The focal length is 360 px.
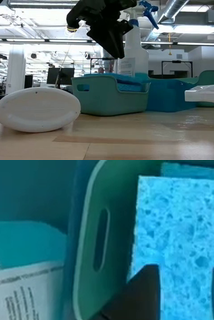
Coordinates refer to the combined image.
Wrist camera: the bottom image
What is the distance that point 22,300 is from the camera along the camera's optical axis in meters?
0.16

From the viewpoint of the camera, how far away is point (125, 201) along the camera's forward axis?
194 mm

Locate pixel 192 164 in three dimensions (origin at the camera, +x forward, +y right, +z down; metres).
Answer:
(0.178, 0.043, -0.038)

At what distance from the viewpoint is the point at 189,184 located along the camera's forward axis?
0.15 m

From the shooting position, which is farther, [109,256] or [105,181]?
[109,256]

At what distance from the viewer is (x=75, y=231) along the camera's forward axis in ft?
0.57

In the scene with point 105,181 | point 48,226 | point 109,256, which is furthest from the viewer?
point 48,226

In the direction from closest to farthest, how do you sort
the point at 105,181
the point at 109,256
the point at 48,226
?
the point at 105,181 → the point at 109,256 → the point at 48,226

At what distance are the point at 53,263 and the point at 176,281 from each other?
76 millimetres

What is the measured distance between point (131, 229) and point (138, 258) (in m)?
0.06

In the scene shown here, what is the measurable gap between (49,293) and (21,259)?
0.069 feet

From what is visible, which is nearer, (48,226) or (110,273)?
(110,273)

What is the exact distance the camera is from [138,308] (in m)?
0.08

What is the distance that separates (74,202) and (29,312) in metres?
0.05

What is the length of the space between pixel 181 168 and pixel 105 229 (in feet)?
0.16

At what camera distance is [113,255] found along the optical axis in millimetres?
198

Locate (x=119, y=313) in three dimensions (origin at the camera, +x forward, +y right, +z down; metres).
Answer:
(0.073, 0.003, 0.015)

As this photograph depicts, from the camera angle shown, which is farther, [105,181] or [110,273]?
[110,273]

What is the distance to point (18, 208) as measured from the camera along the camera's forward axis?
25.1cm

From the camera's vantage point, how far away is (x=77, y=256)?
0.17 m

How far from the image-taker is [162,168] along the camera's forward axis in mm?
183

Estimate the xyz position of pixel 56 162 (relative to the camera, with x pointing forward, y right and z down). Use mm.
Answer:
(240, -32, -51)

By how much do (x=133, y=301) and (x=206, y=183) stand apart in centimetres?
8.3
